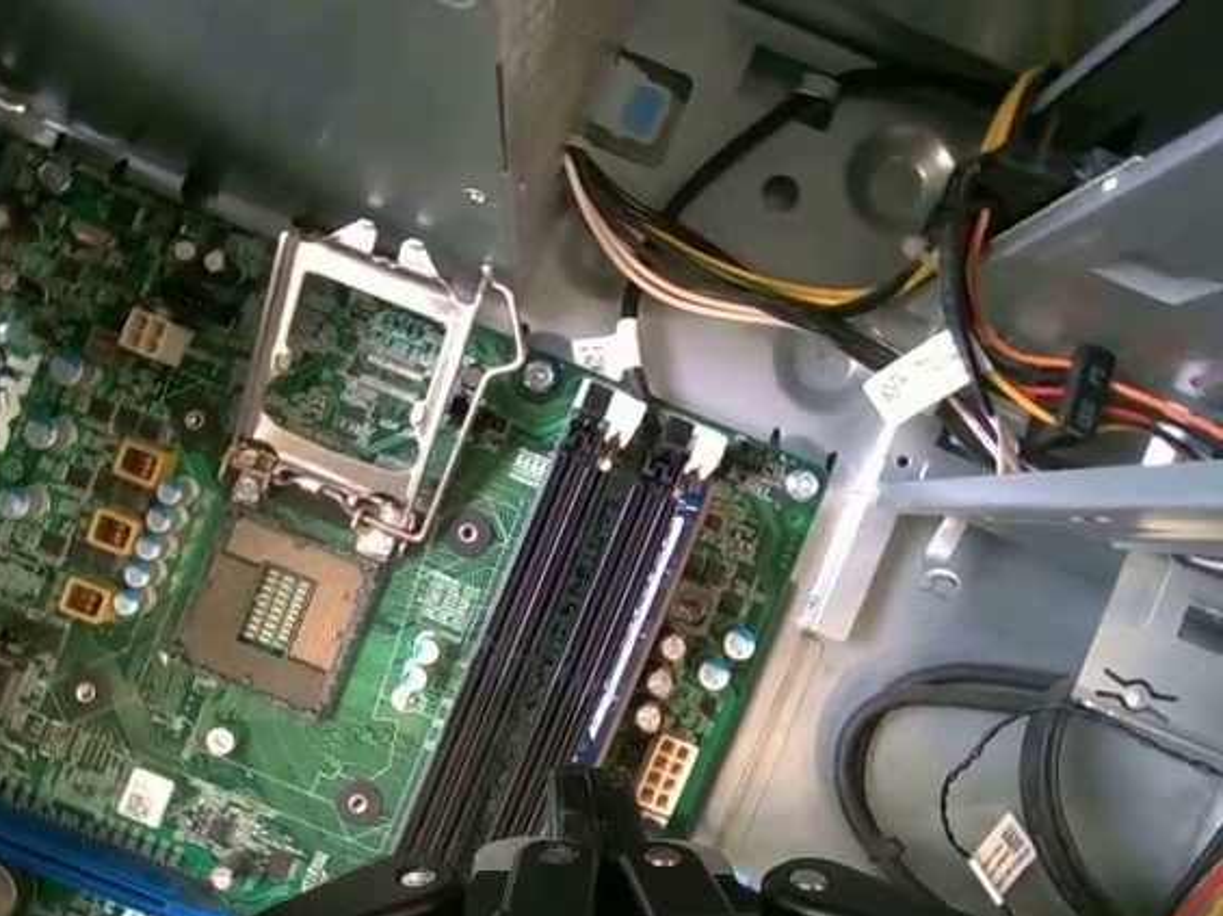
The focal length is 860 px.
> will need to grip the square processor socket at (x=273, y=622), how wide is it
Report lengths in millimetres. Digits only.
40
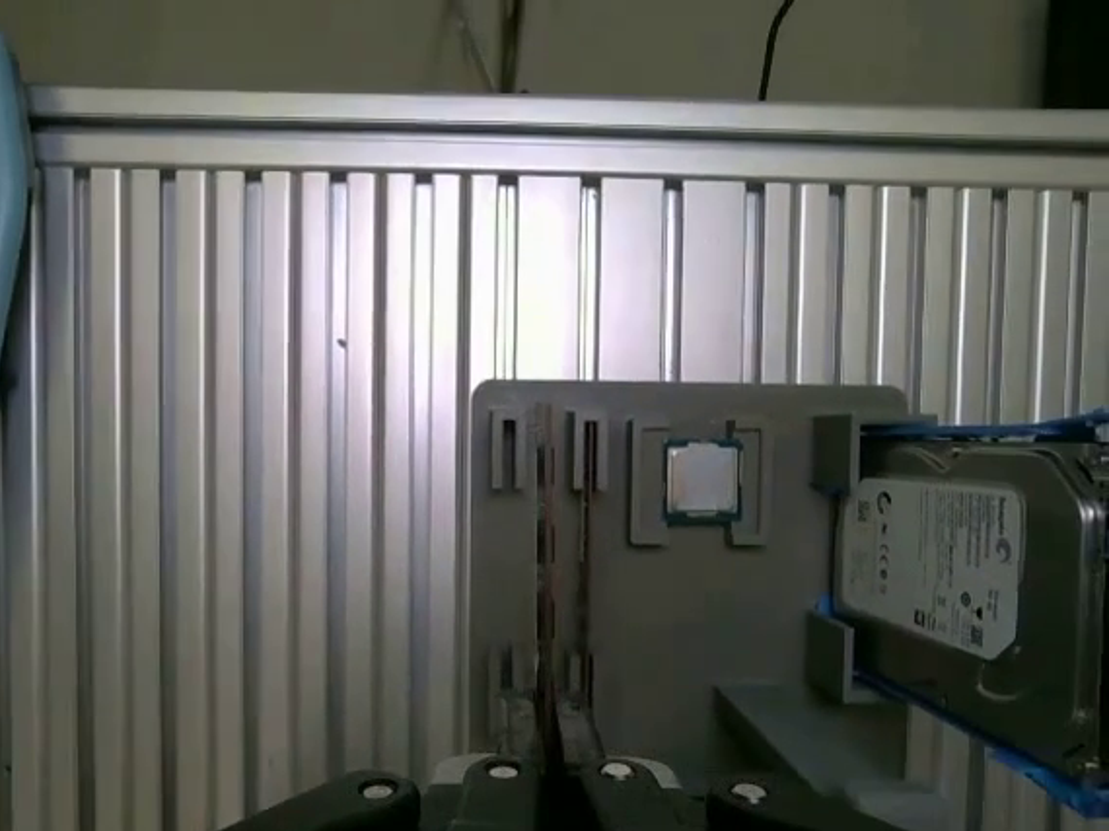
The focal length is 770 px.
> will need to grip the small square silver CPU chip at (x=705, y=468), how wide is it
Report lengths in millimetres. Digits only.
34
